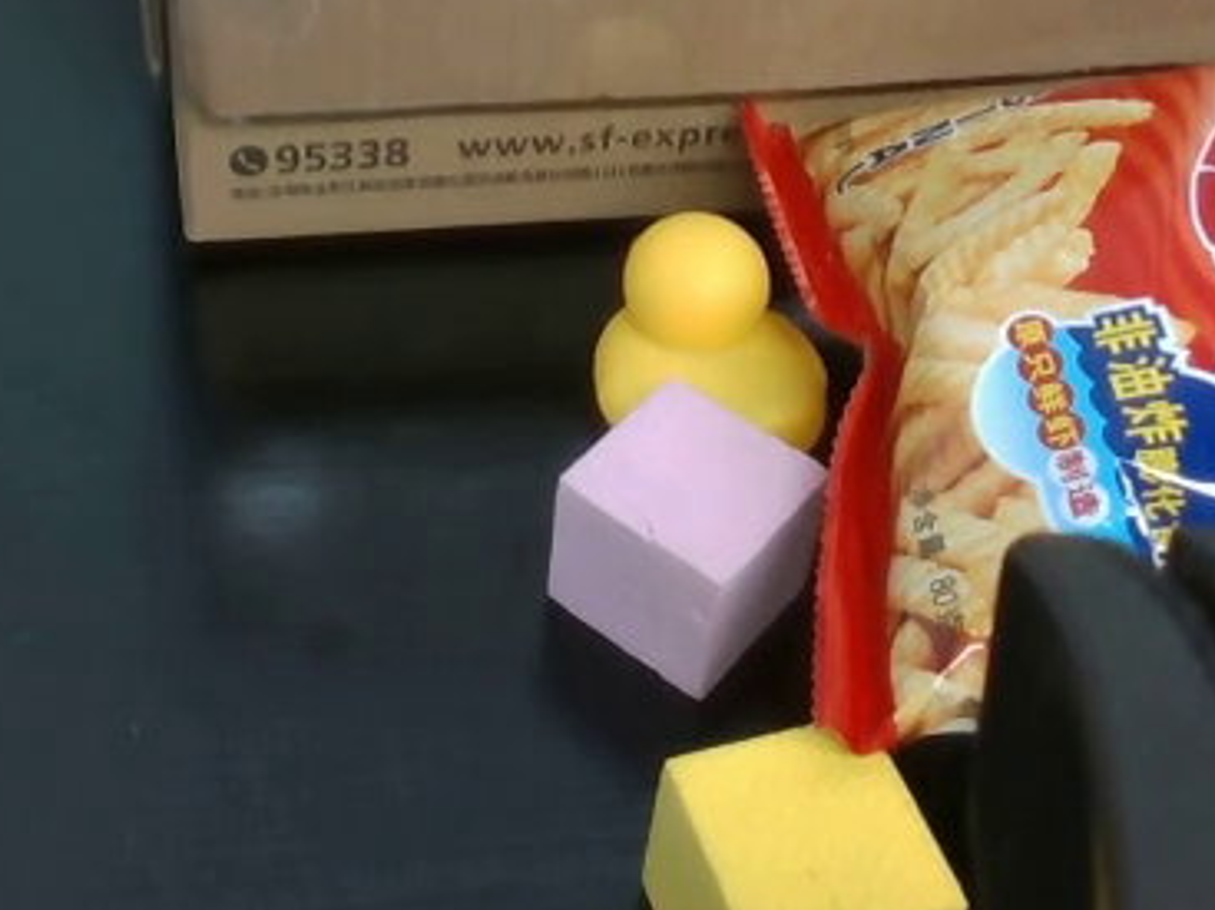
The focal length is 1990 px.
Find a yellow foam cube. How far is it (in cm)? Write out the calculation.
Pixel: (792, 842)
Edge pixels: (650, 833), (931, 833)
Size in pixels = 931 − 650 = 281 px
Actual size ≈ 4.5 cm
Depth = focal length × actual size / size in pixels = 1990 × 4.5 / 281 = 31.9 cm
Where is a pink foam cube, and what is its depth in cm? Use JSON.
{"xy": [686, 531], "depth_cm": 36.1}
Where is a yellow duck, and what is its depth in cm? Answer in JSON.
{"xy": [706, 322], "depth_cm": 40.4}
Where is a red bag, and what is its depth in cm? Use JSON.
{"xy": [1173, 316], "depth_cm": 33.8}
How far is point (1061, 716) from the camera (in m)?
0.096
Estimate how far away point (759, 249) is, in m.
0.413
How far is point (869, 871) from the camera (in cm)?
30.9
